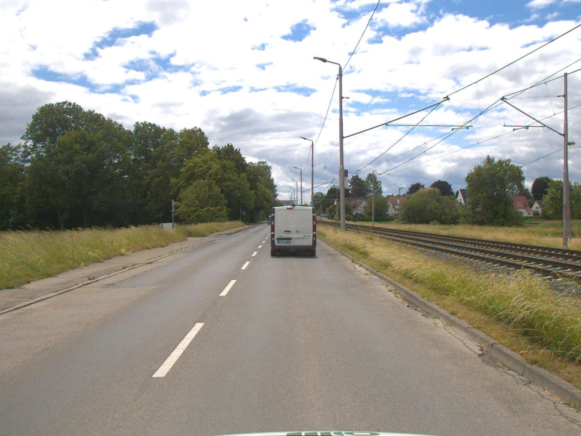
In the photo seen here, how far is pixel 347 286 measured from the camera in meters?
13.9

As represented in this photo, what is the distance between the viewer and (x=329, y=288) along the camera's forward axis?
13.2m

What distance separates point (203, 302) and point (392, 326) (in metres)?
3.86

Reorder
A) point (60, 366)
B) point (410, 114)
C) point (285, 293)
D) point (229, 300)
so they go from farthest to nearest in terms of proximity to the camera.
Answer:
point (410, 114)
point (285, 293)
point (229, 300)
point (60, 366)

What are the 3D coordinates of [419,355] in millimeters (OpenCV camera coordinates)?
(1468, 1497, 6661)

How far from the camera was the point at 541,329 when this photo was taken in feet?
22.9

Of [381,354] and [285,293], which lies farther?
[285,293]

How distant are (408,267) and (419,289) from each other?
696 millimetres

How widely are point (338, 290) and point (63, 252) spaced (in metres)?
10.1

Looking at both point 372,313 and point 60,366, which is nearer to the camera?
point 60,366

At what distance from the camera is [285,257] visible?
23.3 metres

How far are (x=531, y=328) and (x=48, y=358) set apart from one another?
5.70m

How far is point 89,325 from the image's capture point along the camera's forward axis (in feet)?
29.4

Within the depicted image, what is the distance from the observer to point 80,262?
62.9ft

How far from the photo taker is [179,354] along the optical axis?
21.9 feet

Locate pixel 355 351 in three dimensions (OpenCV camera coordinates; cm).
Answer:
(77, 150, 694)

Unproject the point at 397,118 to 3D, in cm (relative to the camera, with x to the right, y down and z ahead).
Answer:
(542, -477, 2949)

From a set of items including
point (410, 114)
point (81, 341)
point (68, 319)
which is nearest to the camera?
point (81, 341)

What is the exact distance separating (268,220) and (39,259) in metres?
11.5

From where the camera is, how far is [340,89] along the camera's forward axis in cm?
2949

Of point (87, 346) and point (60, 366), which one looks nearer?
point (60, 366)

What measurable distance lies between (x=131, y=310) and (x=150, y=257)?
13867mm

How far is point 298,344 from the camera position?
7.26 meters
